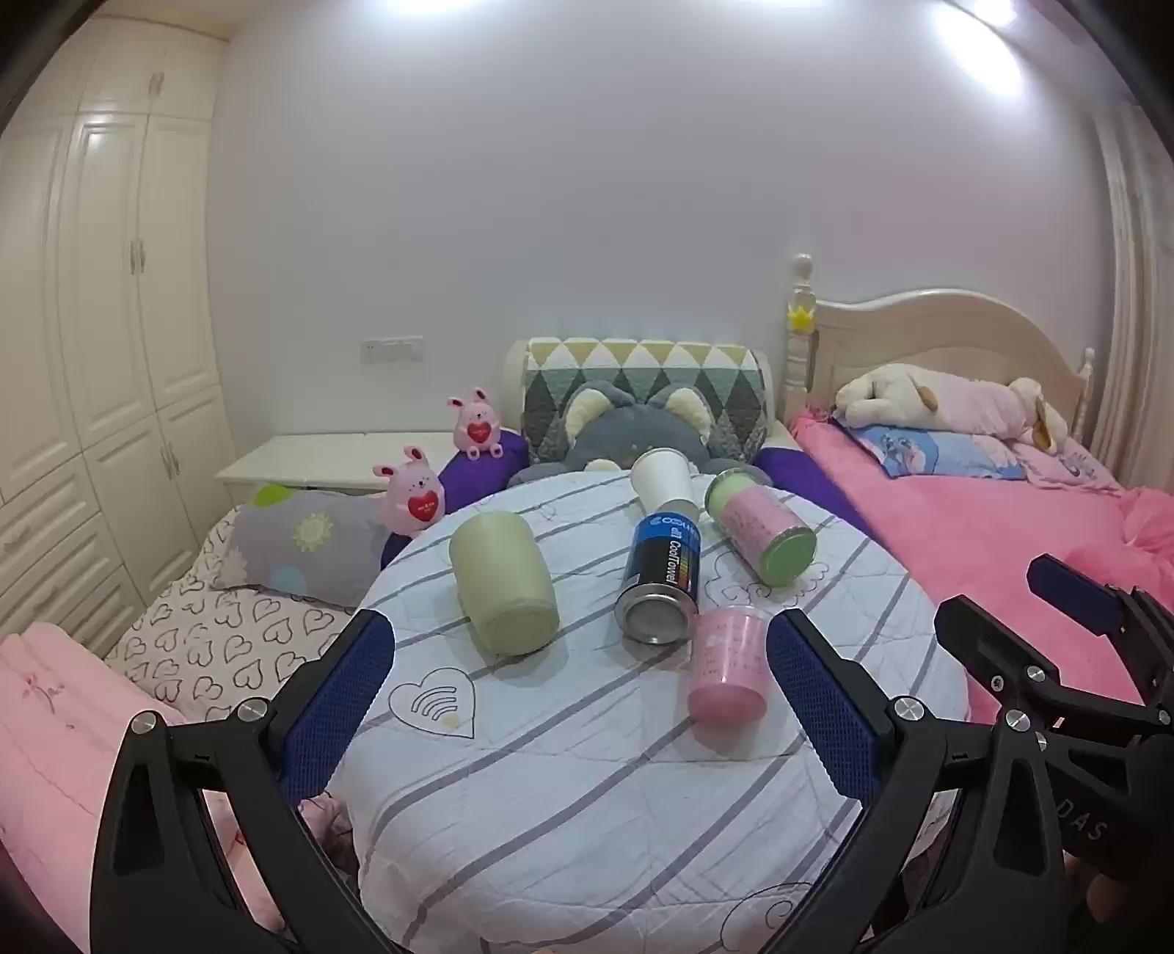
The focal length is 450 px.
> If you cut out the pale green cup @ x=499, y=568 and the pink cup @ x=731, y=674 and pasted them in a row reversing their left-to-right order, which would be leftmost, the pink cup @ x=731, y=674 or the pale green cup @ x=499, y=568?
the pink cup
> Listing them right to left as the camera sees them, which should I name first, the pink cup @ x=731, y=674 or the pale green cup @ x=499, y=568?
the pink cup
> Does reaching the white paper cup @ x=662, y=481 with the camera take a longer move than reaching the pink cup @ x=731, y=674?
yes
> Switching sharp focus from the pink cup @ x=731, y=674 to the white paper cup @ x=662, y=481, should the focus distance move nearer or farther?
farther
